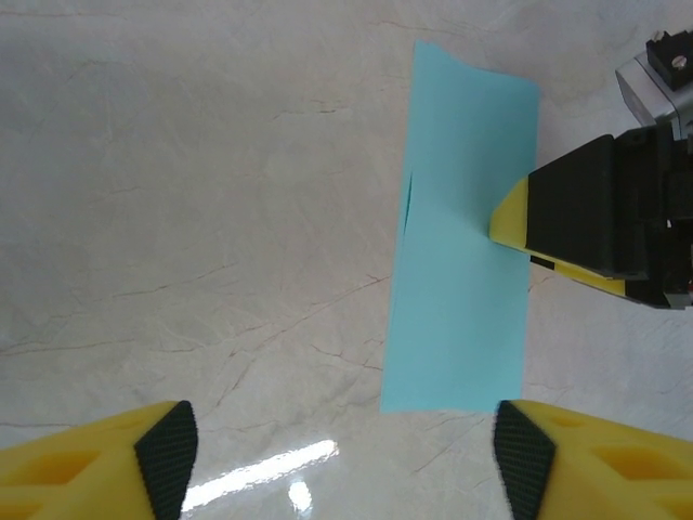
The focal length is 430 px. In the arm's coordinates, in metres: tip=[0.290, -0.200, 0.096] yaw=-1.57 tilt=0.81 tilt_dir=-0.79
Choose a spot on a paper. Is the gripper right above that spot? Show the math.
Paper: at (458, 298)
Where the gripper would land: (215, 372)
Error right in the image ≈ 0.135 m
Error up in the image ≈ 0.025 m
Image right, in the arm's axes = (cos(yaw), sin(yaw)) = (cos(-1.57), sin(-1.57)) = (0.001, -1.000)
Image up, in the arm's axes = (-sin(yaw), cos(yaw)) = (1.000, 0.001)
Move = error right · image right + error up · image up = 0.135 · (0.001, -1.000) + 0.025 · (1.000, 0.001) = (0.025, -0.135) m
New position = tip + move = (0.290, -0.200) + (0.025, -0.135) = (0.315, -0.335) m
Distance to move = √(0.025² + (-0.135)²) = 0.137 m
Lined up (within 0.02 m)? 0.137 ≥ 0.02, so no
